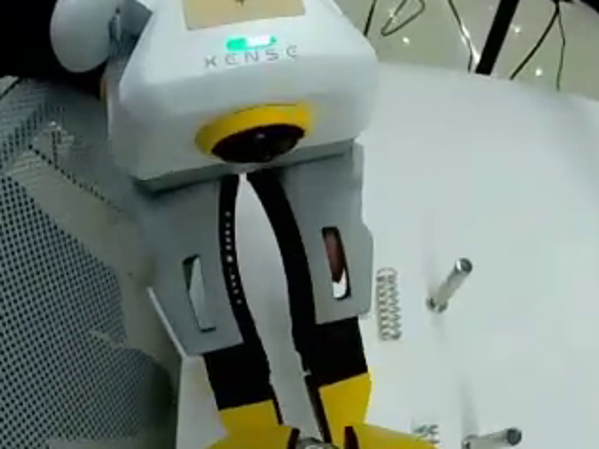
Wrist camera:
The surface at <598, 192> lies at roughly 37.0 cm from the camera.
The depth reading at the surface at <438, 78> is 46.7 cm.
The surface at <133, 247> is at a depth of 28.1 cm.
